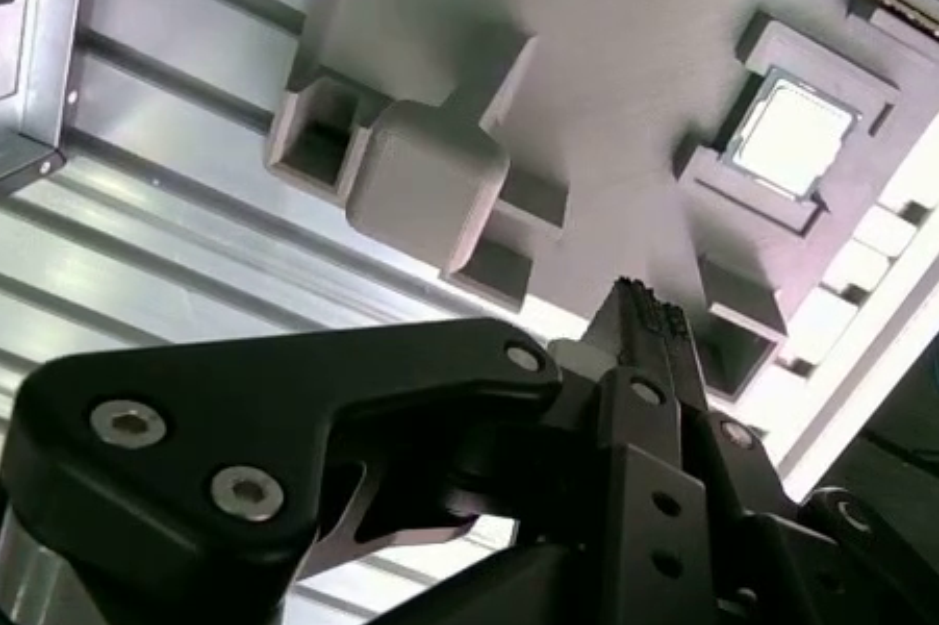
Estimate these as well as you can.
I'd like to know the width of the cpu. I need it in cm.
=> 3.6cm.
